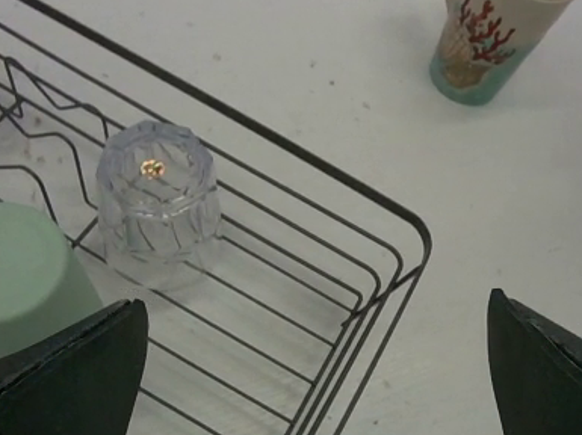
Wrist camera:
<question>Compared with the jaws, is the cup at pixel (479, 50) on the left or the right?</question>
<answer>Right.</answer>
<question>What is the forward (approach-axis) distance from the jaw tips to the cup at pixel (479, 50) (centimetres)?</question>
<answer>39.0 cm.</answer>
